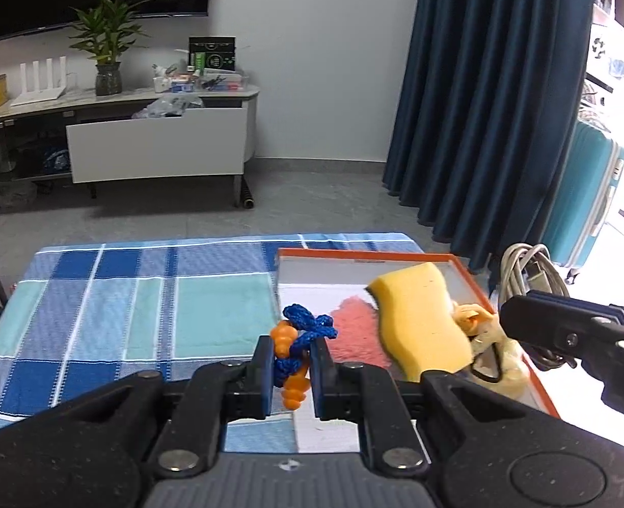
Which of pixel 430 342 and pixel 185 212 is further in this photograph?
pixel 185 212

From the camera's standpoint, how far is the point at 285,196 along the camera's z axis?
1.606 m

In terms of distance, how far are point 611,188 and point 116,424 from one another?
5.099 ft

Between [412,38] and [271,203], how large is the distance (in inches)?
38.24

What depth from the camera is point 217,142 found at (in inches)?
46.77

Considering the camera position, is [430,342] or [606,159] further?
[606,159]

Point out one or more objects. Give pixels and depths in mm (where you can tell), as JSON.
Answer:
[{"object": "yellow sponge", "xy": [420, 319], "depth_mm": 310}, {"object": "checked tablecloth", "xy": [130, 299], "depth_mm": 399}, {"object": "blue-and-orange cord", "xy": [301, 335]}]

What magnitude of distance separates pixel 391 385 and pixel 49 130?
1.506 m

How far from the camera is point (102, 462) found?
2.02 inches

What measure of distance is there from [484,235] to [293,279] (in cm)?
97.6

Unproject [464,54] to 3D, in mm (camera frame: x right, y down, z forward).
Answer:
(561, -722, 1171)

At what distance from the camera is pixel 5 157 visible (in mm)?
1099

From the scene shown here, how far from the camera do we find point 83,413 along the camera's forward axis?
67 millimetres

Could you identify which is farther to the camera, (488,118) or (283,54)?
(283,54)

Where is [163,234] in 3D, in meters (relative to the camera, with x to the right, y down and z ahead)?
(-0.507, -0.067, 1.237)

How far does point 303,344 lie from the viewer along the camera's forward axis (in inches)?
5.56

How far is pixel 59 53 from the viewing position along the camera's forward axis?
3.782 feet

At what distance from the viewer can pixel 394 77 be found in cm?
166.0
